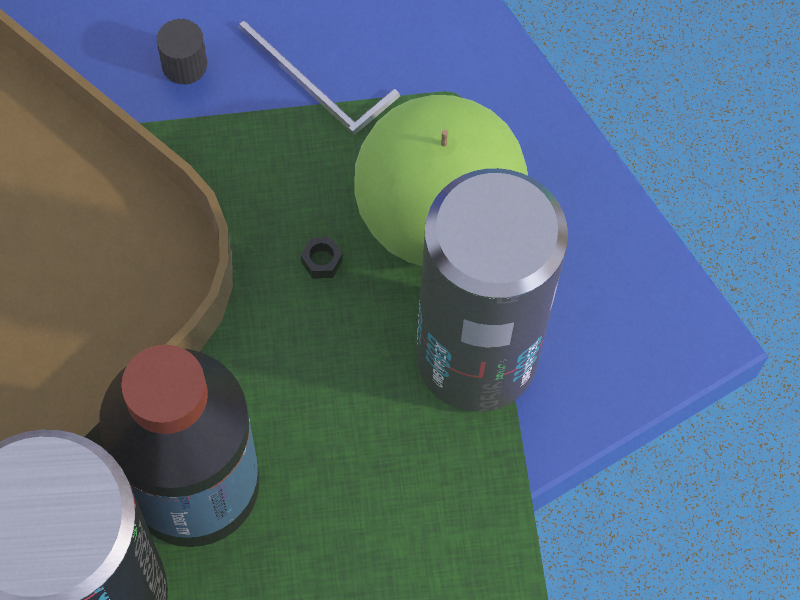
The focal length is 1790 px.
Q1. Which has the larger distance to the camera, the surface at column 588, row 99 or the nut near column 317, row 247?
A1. the surface at column 588, row 99

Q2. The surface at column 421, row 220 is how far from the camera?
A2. 74.5 centimetres

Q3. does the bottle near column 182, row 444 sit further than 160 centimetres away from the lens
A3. no

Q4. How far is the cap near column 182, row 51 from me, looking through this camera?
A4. 81.2 centimetres

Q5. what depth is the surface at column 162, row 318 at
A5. 78.3 centimetres

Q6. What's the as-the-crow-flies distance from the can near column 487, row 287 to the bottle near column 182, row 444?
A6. 12.6 centimetres

